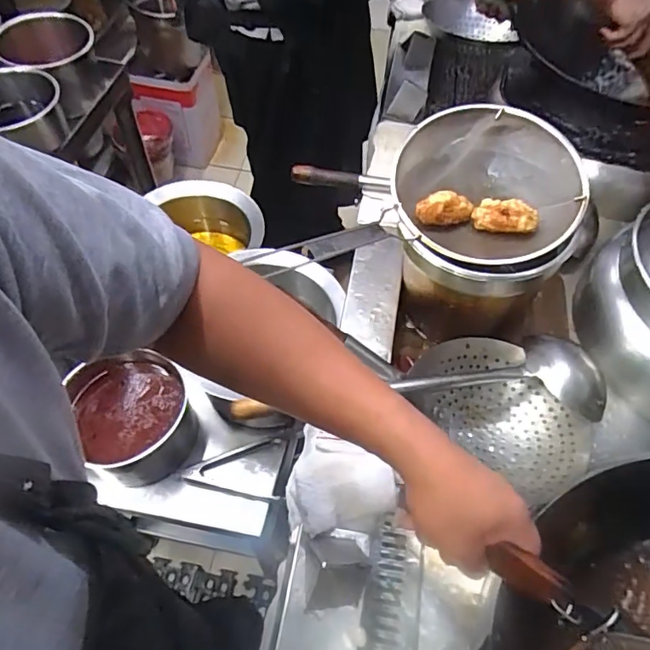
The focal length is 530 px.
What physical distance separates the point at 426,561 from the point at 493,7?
2.786 feet

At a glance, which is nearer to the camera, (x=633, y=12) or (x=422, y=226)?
(x=422, y=226)

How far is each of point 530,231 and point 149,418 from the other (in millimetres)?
629

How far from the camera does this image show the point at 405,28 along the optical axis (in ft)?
3.582

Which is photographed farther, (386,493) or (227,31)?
(227,31)

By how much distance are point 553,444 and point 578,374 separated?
0.100 m

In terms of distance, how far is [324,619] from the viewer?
1.732 feet

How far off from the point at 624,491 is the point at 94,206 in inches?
20.64

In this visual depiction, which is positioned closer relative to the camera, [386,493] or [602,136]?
[386,493]

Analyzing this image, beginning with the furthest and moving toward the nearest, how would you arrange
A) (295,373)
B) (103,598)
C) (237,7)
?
(237,7), (295,373), (103,598)

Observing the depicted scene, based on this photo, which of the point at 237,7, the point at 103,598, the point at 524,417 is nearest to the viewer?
the point at 103,598

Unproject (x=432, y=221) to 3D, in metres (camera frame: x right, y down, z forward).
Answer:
(0.132, -0.127, 0.638)

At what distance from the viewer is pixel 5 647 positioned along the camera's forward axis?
22.8 cm

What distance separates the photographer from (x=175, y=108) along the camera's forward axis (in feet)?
5.459

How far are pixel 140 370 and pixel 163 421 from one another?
0.099 m

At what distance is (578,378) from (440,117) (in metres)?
0.395

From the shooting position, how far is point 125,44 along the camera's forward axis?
1.528 meters

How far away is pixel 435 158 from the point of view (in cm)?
70.2

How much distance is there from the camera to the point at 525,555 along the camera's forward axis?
0.386m

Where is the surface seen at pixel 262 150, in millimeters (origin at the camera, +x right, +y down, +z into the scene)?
(-119, -339, 1027)

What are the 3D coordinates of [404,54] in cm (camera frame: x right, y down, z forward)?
(15.9, -54.0, 103.5)

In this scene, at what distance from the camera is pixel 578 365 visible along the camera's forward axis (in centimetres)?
68.9

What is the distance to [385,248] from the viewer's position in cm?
82.4
